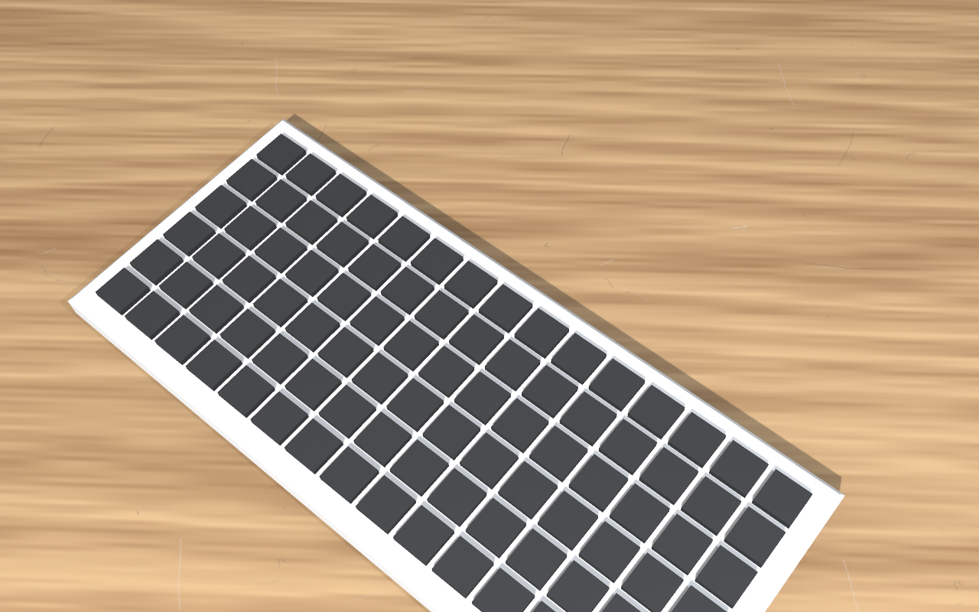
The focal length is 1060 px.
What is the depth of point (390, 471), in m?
0.408
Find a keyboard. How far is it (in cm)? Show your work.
Pixel: (447, 402)
Edges: (355, 548), (531, 285)
Span in the image = √((531 − 355)² + (548 − 285)²) = 316 px
Actual span ≈ 13.1 cm
Distance = focal length × actual span ÷ span in the image = 1060 × 13.1 ÷ 316 = 43.9 cm
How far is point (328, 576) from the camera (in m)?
0.402
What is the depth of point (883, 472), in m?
0.418
